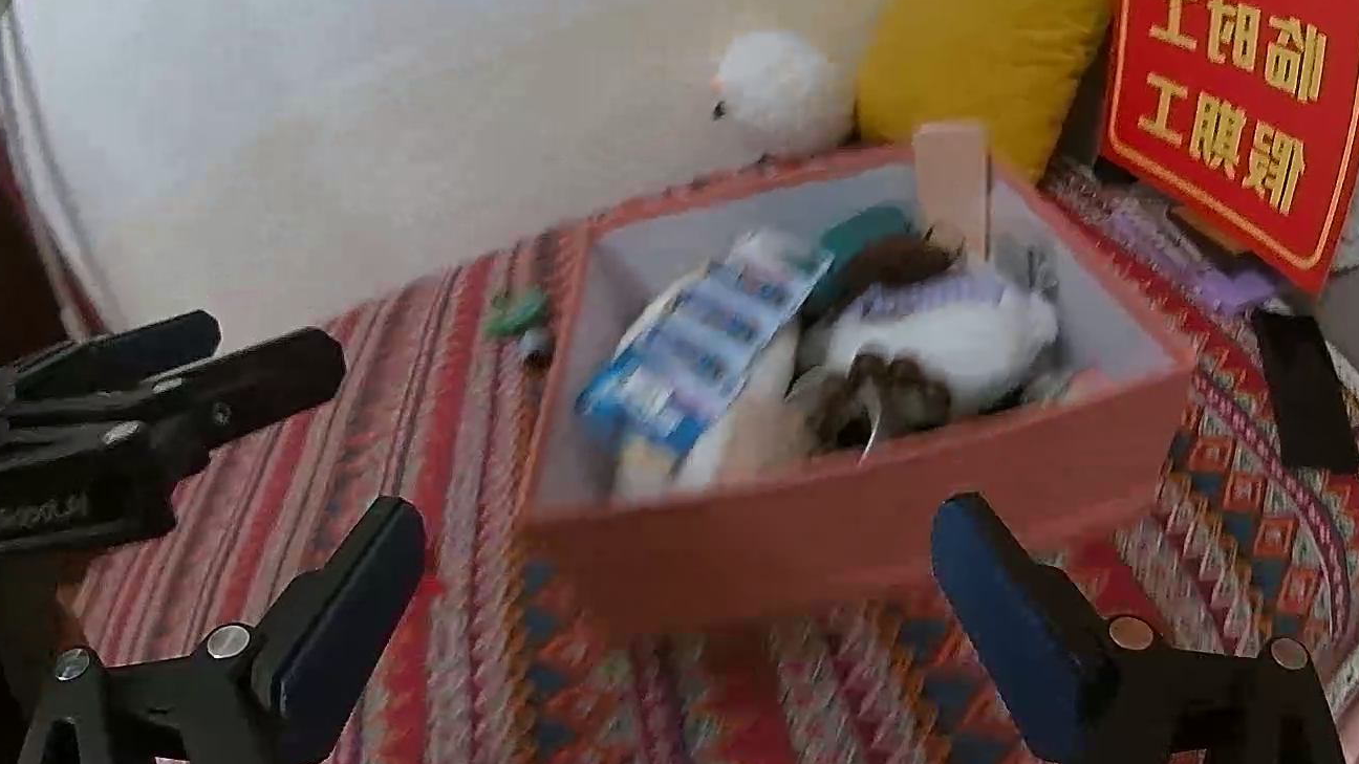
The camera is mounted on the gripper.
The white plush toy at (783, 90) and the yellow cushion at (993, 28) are 11.8 inches apart.
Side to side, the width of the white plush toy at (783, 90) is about 8.3 inches.
